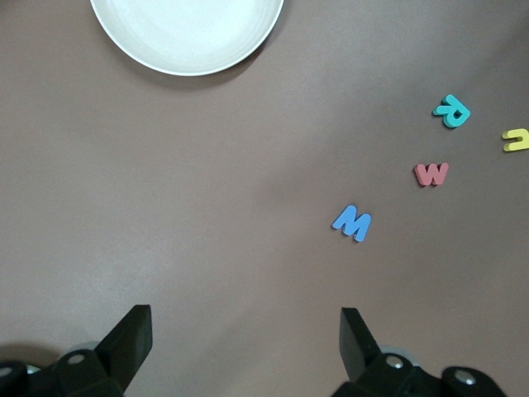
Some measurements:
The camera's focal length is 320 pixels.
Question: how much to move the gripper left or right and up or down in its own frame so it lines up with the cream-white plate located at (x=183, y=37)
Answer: Go 8.0 centimetres left and 22.2 centimetres up.

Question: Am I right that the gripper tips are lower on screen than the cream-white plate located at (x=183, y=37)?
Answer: Yes.

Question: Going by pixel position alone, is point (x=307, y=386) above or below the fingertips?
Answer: Point (x=307, y=386) appears below the fingertips in the image.

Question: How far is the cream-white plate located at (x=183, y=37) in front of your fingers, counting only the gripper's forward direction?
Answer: Estimated 19.8 centimetres.

